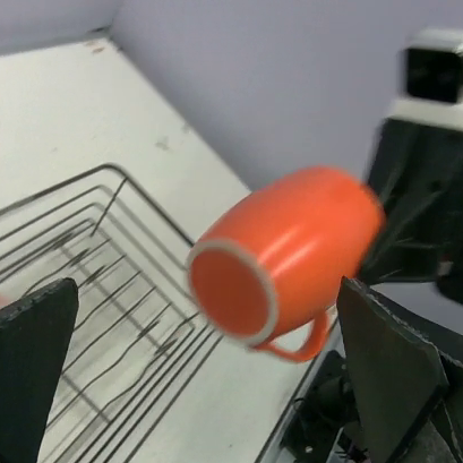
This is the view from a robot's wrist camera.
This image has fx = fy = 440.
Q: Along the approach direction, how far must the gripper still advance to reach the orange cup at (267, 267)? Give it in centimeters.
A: Something like 4.4 centimeters.
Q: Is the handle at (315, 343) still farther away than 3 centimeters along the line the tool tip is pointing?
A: Yes.
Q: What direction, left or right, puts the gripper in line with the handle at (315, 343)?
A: Going by the photo, right.
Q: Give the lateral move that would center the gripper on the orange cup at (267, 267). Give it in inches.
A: It's 1.1 inches right.
